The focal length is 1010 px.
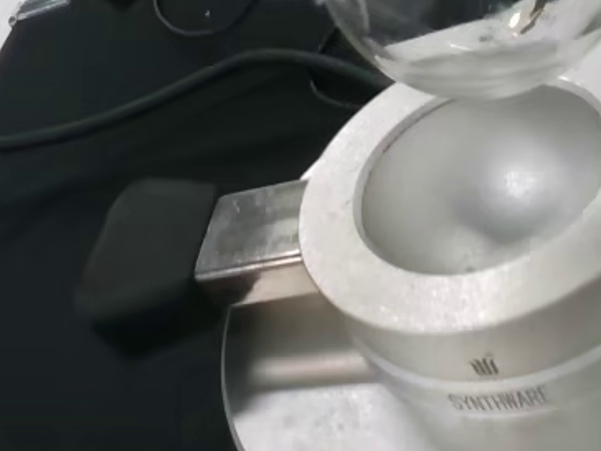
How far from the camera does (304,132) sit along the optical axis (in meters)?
0.43

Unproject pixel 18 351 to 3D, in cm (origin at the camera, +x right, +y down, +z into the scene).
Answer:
(-11.6, 5.2, 41.9)

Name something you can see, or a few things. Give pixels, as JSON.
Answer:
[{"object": "metal bowl-shaped block", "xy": [501, 253]}]

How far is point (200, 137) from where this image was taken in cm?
46.7

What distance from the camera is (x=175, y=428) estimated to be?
351 millimetres

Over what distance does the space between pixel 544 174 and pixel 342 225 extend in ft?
0.14

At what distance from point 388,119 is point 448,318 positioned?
0.06 metres

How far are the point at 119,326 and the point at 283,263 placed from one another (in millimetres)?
41

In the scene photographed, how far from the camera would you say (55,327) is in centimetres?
41.9

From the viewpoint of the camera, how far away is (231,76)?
1.607ft

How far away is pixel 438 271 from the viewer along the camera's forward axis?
200 mm

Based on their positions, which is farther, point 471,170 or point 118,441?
point 118,441

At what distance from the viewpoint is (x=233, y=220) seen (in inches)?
8.88

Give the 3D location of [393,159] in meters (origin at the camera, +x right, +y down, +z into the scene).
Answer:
(0.020, -0.014, 0.212)

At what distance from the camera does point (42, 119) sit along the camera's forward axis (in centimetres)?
54.6

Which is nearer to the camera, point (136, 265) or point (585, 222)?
point (585, 222)

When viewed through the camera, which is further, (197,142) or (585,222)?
(197,142)
